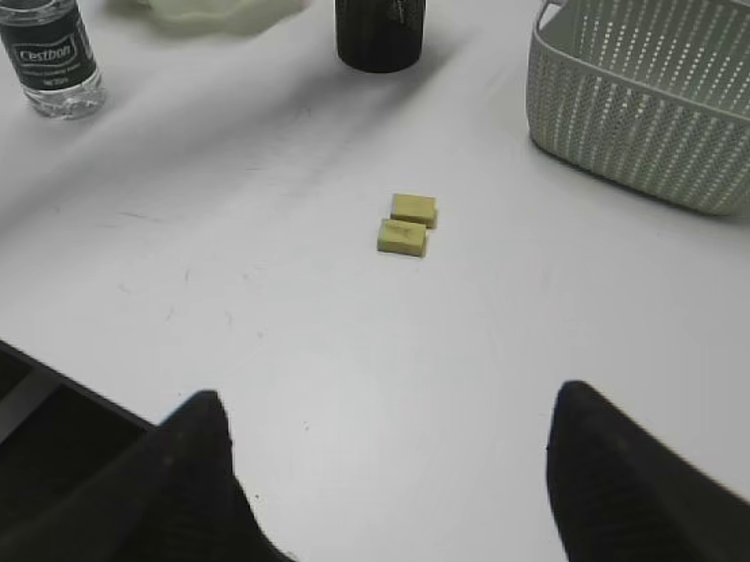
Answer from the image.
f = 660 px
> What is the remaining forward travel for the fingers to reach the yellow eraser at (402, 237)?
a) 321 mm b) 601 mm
a)
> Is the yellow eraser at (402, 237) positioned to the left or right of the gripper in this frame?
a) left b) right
b)
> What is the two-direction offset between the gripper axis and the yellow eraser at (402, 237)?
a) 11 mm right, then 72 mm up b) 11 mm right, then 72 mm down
b)
